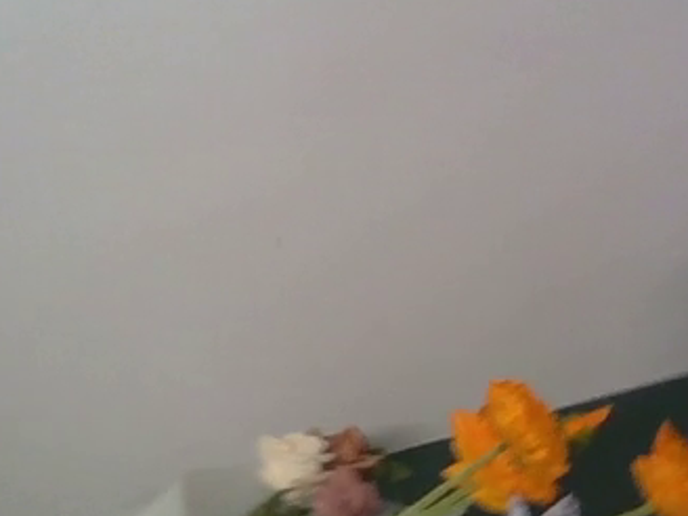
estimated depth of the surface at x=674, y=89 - 21 inches
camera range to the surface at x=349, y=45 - 21 inches
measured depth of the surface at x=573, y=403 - 24 inches
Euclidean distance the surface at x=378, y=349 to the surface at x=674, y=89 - 11 inches
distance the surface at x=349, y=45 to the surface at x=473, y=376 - 10 inches
